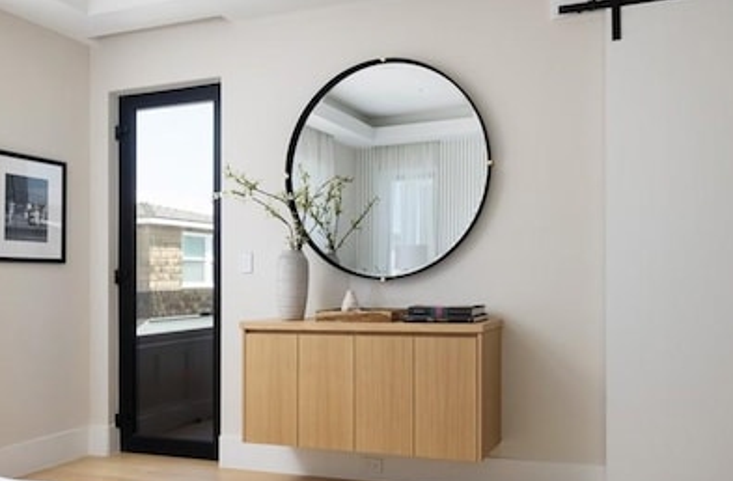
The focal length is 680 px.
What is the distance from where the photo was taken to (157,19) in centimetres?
408

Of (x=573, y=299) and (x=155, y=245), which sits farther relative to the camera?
(x=155, y=245)

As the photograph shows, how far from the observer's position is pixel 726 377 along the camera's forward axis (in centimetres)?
289

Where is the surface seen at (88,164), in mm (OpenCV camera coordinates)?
(-1772, -479, 4451)

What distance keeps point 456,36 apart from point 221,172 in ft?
5.30

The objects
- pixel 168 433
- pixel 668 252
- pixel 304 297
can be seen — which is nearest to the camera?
pixel 668 252

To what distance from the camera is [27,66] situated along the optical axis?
407 cm

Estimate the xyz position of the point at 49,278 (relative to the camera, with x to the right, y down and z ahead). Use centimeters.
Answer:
(-190, 23, 416)

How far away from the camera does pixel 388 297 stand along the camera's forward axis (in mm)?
3619

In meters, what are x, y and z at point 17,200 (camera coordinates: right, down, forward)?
(-1.98, -0.22, 3.98)

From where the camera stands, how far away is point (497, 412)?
321cm

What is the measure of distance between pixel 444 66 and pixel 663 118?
112 cm

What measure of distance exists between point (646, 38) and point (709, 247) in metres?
1.01

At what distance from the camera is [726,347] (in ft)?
9.51

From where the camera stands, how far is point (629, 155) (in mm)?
3105

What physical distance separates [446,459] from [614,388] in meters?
0.85

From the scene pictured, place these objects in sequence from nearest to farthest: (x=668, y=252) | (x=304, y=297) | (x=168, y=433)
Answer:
(x=668, y=252)
(x=304, y=297)
(x=168, y=433)

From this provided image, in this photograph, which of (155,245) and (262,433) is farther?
(155,245)

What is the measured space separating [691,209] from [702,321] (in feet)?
1.66

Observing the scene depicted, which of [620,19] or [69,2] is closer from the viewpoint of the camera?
[620,19]

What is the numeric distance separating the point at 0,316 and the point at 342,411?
2057mm

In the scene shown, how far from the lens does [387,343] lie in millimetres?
3137

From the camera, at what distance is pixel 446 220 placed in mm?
3455
